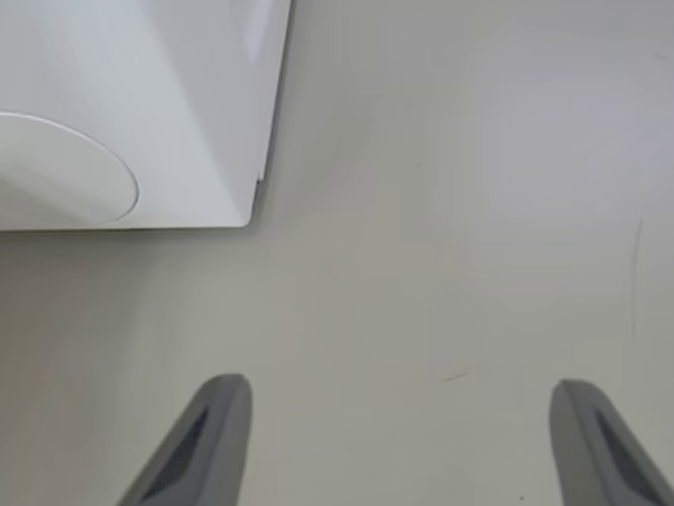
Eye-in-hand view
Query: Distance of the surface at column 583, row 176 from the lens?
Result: Around 449 millimeters
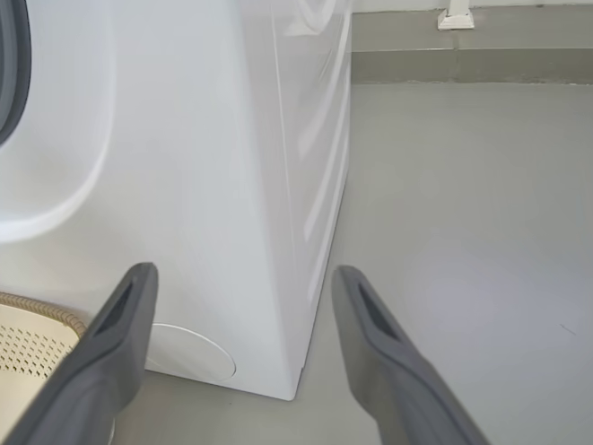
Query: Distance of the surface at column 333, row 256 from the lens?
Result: Around 593 millimeters
